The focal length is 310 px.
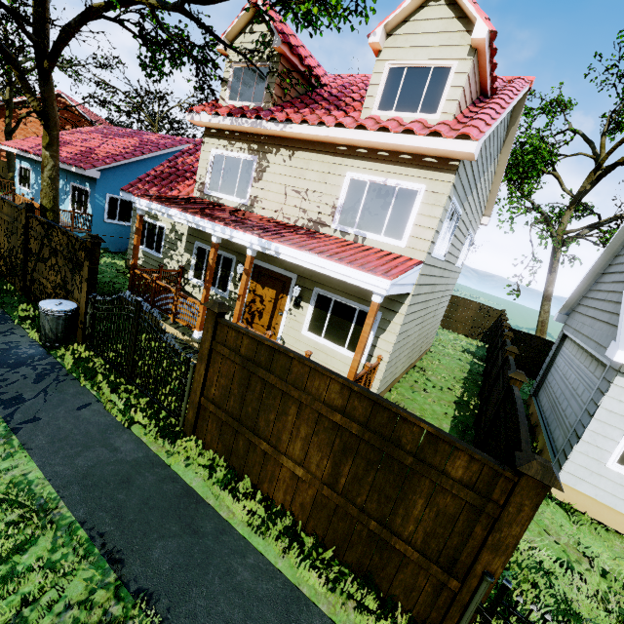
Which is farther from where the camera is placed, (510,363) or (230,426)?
(510,363)

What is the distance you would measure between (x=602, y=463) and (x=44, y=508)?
360 inches

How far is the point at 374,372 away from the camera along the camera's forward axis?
7750 mm

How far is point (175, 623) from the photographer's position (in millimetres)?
3102

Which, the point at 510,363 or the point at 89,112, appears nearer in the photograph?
the point at 510,363

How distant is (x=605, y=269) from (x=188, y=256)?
1303 centimetres

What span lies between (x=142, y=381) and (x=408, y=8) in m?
9.43

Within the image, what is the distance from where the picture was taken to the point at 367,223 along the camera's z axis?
766cm

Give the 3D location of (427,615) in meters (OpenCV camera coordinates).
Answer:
(1.32, 3.46, 3.56)

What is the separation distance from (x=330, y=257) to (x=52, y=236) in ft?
22.6

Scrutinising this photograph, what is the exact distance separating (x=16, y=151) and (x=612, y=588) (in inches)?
1130

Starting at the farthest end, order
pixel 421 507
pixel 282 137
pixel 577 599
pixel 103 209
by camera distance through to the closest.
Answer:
1. pixel 103 209
2. pixel 282 137
3. pixel 577 599
4. pixel 421 507

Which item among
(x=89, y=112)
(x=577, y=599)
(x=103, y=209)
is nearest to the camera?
(x=577, y=599)

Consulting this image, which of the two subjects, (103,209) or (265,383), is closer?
(265,383)

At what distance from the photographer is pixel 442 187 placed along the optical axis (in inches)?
264

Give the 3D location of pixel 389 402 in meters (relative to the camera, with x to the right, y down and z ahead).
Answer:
(0.90, 1.04, 3.61)

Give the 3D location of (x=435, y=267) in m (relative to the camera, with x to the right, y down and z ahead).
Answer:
(3.33, -1.20, 8.43)

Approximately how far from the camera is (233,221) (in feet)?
25.1

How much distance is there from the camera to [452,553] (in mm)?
3357

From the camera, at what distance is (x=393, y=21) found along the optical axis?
22.2ft

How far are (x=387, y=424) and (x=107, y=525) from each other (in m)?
3.60

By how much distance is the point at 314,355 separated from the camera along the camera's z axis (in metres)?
8.67

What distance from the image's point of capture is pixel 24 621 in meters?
2.80
